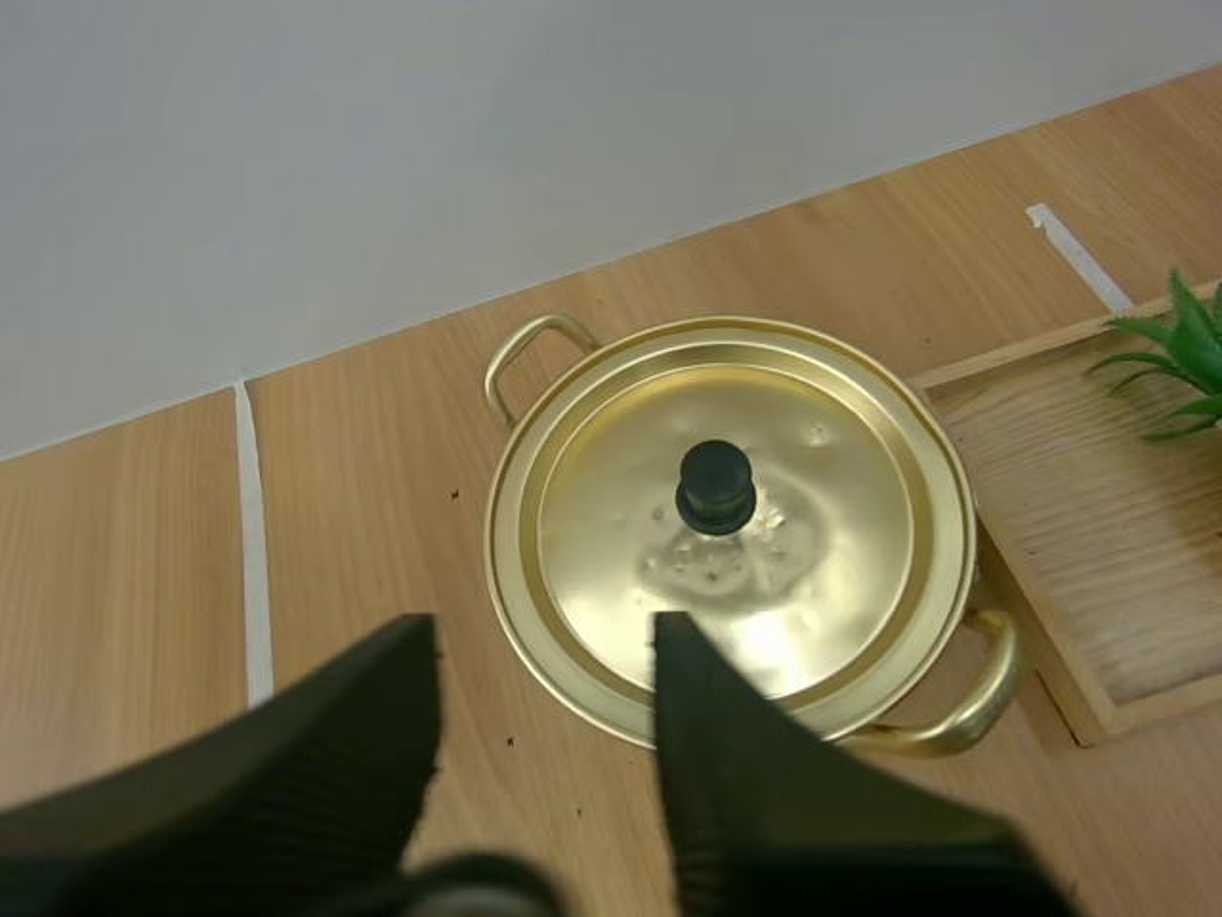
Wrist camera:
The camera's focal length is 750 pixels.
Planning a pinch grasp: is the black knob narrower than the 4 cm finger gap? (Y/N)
Y
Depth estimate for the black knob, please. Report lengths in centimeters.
23.9
